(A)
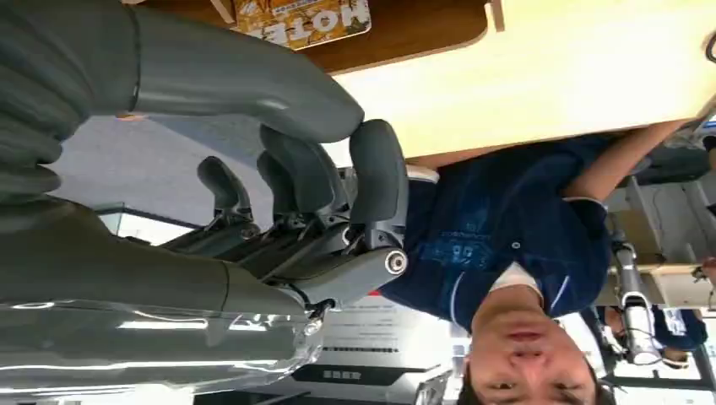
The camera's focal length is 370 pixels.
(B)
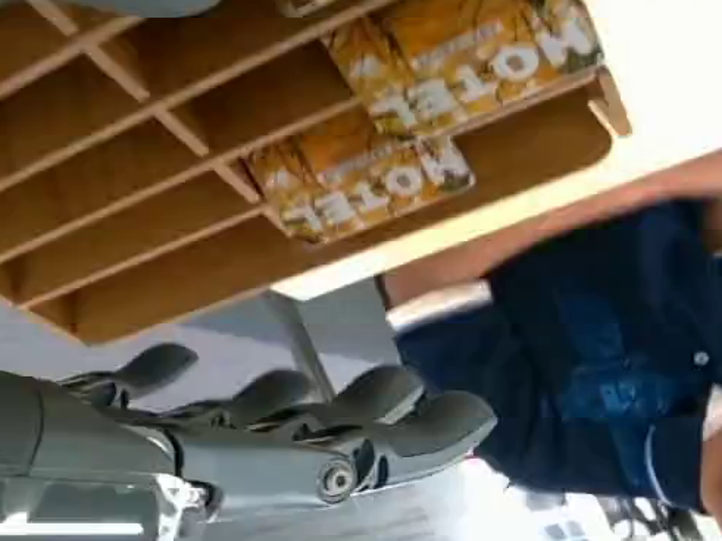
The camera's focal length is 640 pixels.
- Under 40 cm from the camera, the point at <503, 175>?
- yes
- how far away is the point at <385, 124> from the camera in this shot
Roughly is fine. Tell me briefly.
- I'd say 19 cm.
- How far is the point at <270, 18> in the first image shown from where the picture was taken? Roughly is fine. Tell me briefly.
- Somewhere near 16 cm.
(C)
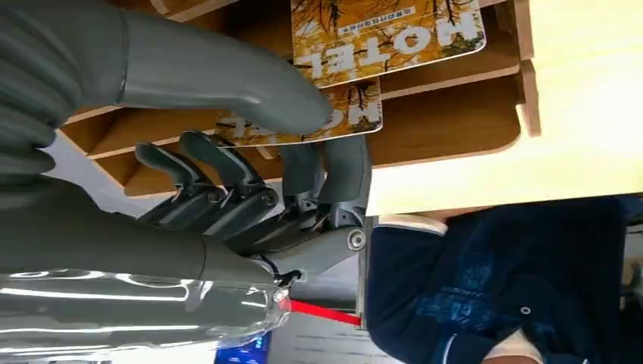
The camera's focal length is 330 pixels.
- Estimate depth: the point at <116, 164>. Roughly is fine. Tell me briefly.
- Depth: 19 cm.
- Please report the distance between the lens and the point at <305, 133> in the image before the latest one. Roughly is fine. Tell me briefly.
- It's 21 cm away.
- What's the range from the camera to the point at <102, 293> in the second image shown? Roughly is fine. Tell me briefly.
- Its depth is about 25 cm.
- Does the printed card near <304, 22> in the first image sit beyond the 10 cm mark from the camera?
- yes
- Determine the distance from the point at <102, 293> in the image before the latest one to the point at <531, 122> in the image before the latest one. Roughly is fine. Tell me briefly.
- Best guess: 18 cm.
